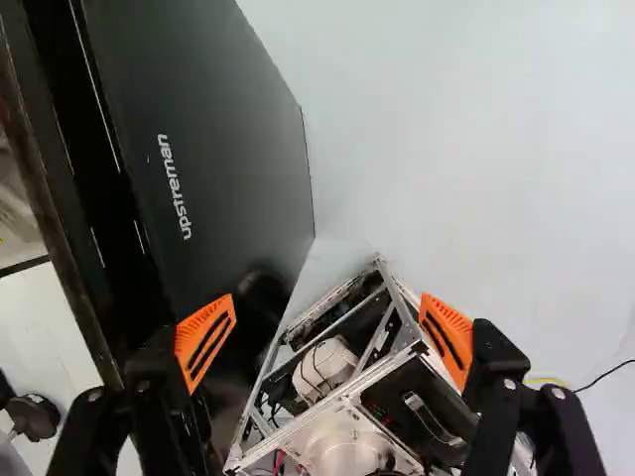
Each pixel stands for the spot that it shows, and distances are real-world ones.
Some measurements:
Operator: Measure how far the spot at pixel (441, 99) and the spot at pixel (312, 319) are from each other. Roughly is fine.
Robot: ~91 cm
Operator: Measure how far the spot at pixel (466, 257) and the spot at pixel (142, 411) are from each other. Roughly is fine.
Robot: ~103 cm
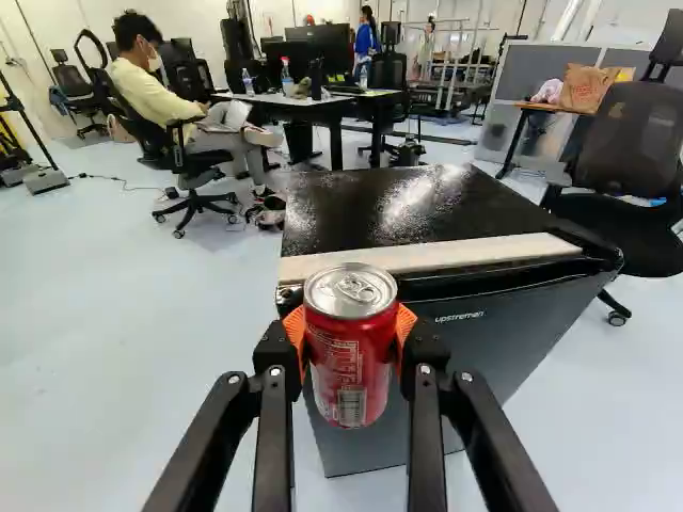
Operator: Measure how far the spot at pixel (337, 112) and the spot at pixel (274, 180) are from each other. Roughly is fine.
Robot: ~127 cm
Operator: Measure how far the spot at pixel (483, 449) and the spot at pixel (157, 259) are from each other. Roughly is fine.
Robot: ~206 cm
